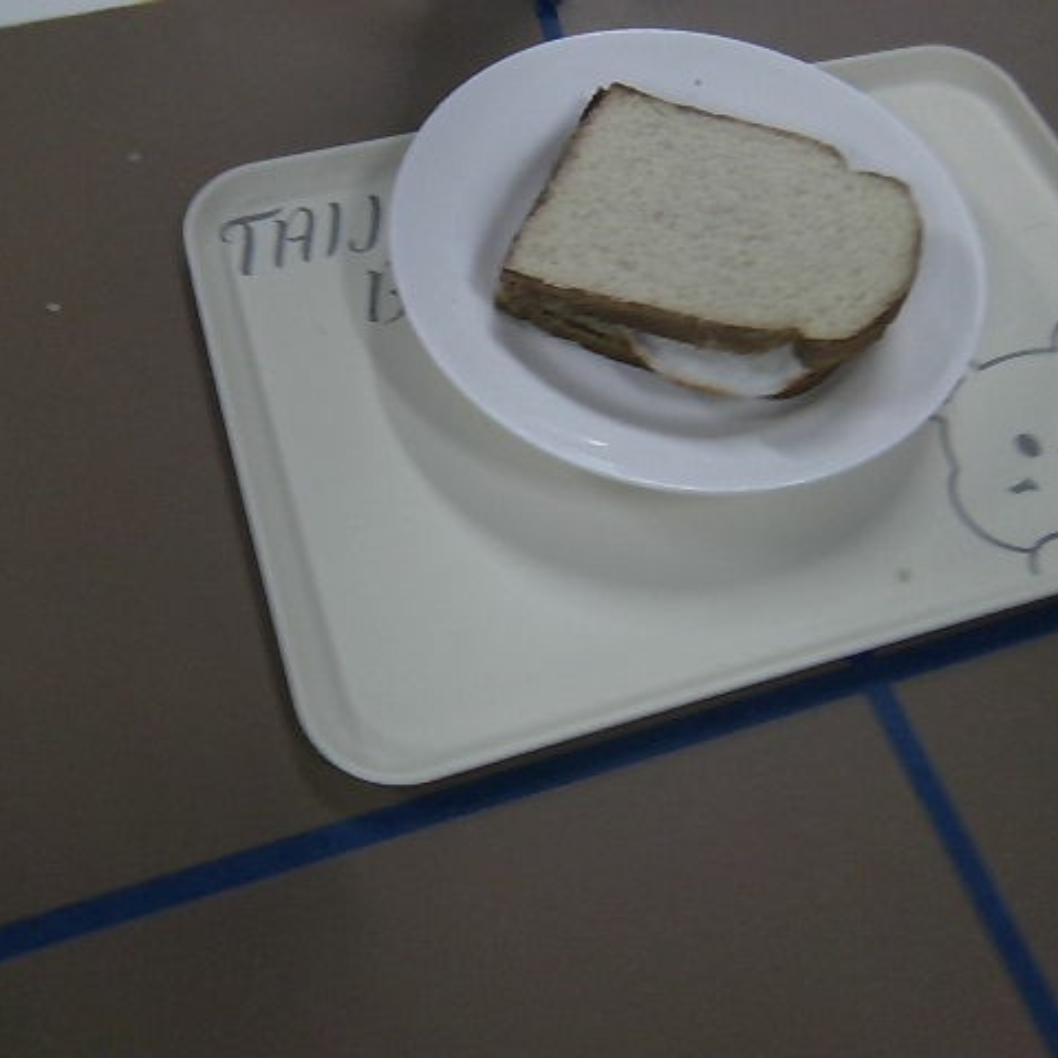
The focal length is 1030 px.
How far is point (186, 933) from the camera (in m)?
0.320
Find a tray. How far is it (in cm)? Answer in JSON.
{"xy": [481, 600], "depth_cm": 36.0}
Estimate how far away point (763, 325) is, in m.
0.365
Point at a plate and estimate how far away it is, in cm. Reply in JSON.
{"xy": [481, 159], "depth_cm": 40.8}
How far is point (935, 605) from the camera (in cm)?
35.2
